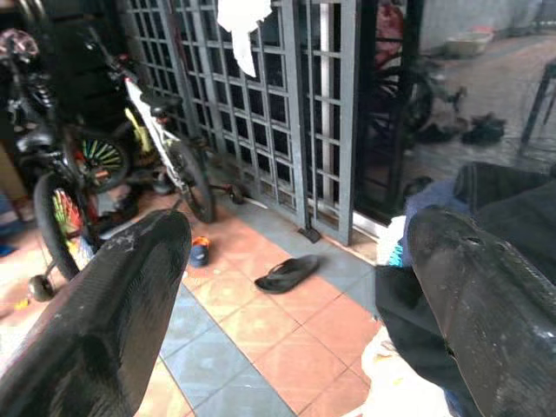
- Sanity check: how long is the dark sandal located at column 287, row 272 really? In mm, please. Just the number.
= 234
- Does a 40 mm opening suffice to grasp the dark sandal located at column 287, row 272 across its width? Answer yes or no.
= no
- For the log: distance between the metal grille gate located at column 287, row 95 and the white cloth located at column 245, row 23? In mm, please. Just the number.
= 269
